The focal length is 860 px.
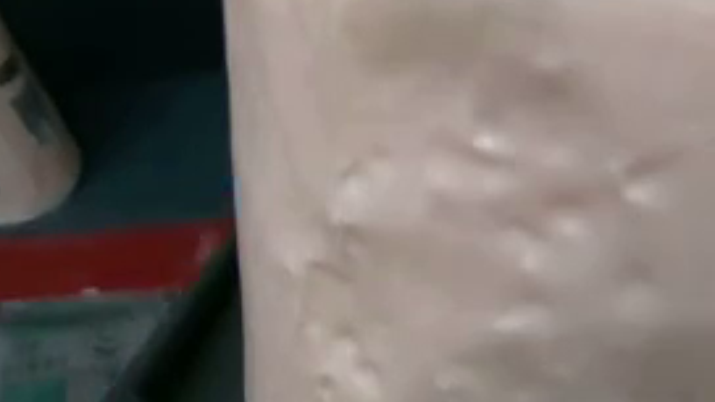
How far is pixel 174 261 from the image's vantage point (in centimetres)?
52.9

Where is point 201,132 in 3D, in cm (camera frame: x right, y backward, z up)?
(-9.6, -57.6, 4.4)

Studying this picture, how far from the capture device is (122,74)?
636 mm

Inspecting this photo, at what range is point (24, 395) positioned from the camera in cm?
91.9

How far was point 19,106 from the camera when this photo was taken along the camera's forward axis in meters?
0.528

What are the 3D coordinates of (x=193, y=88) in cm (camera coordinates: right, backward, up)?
(-10.8, -61.4, 7.8)

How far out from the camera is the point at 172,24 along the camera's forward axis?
2.000ft

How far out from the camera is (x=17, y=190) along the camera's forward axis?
1.773 feet

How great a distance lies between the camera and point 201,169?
1.804 feet

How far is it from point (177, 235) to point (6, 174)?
10.3cm

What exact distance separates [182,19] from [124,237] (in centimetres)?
16.4

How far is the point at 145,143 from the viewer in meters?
0.583

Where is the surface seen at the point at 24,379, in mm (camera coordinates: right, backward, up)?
(-322, -924, -177)

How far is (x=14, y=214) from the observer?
54.8 centimetres
